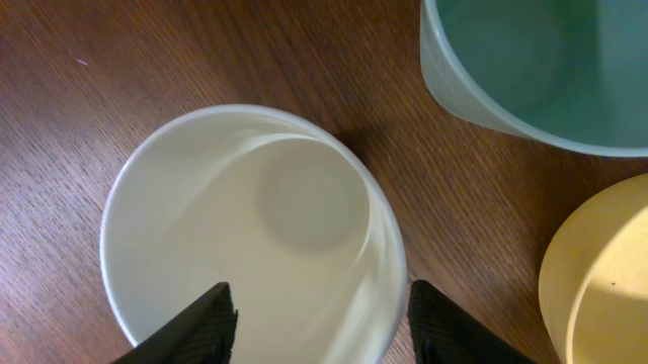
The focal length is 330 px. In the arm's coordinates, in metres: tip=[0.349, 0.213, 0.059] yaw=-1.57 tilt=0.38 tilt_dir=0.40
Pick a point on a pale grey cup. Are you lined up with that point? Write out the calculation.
Pale grey cup: at (534, 64)
Going straight down, the gripper lands at: (344, 238)
Gap right in the picture ≈ 0.080 m
Gap up in the picture ≈ 0.081 m
Picture right, in the arm's axes = (cos(yaw), sin(yaw)) = (cos(-1.57), sin(-1.57)) = (0.001, -1.000)
Picture up, in the arm's axes = (-sin(yaw), cos(yaw)) = (1.000, 0.001)
Move = gap right * picture right + gap up * picture up = 0.080 * (0.001, -1.000) + 0.081 * (1.000, 0.001) = (0.081, -0.080) m
New position = tip + move = (0.349, 0.213) + (0.081, -0.080) = (0.430, 0.133) m
Length of the move = sqrt(0.081^2 + (-0.080)^2) = 0.114 m
Lined up (within 0.02 m)? 0.114 >= 0.02, so no
